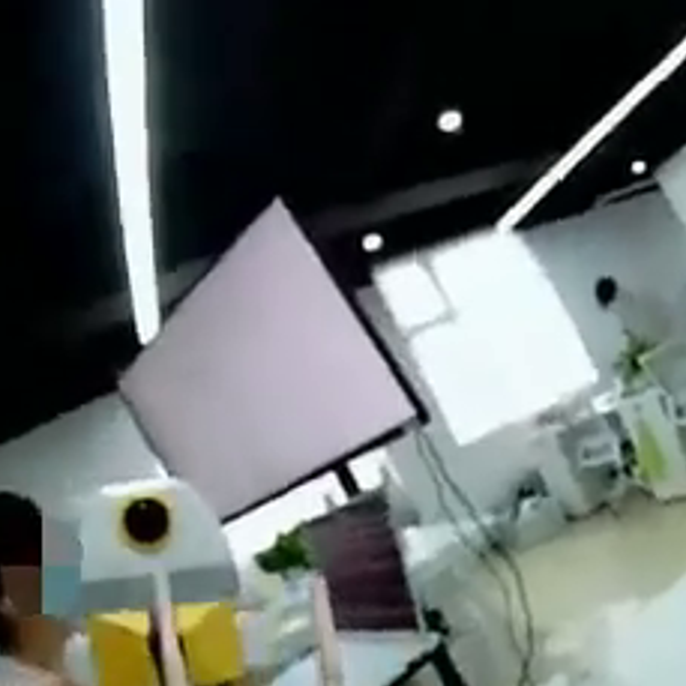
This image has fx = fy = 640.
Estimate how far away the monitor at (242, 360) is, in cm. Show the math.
Real size ≈ 35.4 cm
Edge pixels: (192, 288), (318, 471)
Apparent size = √((318 − 192)² + (471 − 288)²) = 222 px
Distance = focal length × real size ÷ apparent size = 640 × 35.4 ÷ 222 = 102.1 cm
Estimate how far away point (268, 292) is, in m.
0.882
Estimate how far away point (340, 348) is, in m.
0.841
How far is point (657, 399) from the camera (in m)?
3.651
